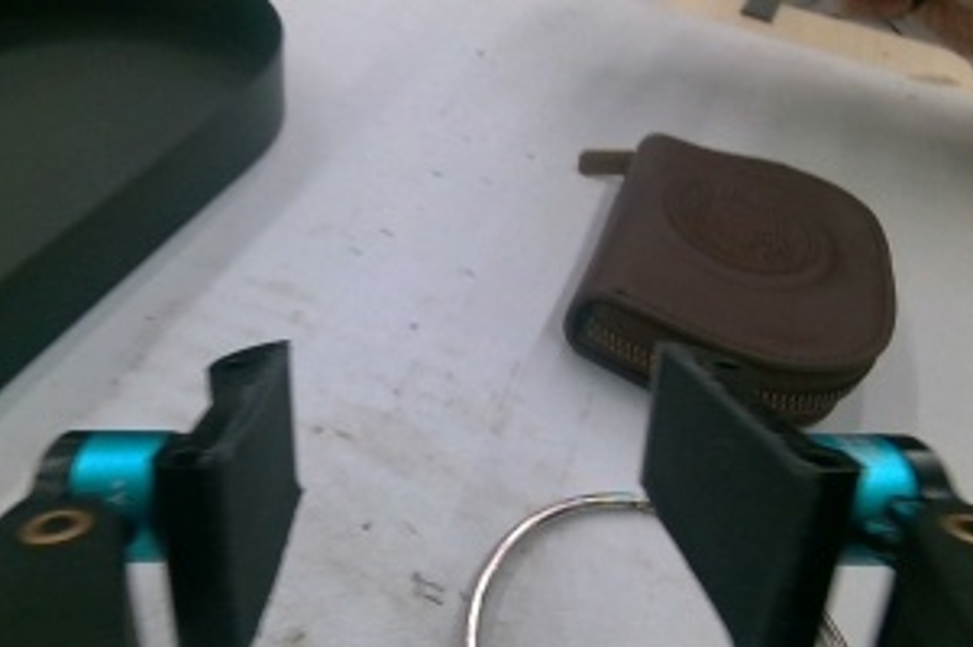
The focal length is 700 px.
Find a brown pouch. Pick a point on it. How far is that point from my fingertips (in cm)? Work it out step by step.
Where the fingertips would meet: at (470, 434), depth: about 11.4 cm
Brown pouch: at (741, 263), depth: about 20.6 cm
Ahead = object depth - fingertip depth = 20.6 - 11.4 = 9.2 cm
Right of the fingertips: about 8.8 cm
Down from the fingertips: about -4.4 cm
Total distance = sqrt(ahead^2 + right^2 + down^2) = sqrt(9.2^2 + 8.8^2 + (-4.4)^2) = 13.5 cm
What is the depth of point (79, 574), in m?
0.064
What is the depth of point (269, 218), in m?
0.240
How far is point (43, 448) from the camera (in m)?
0.175
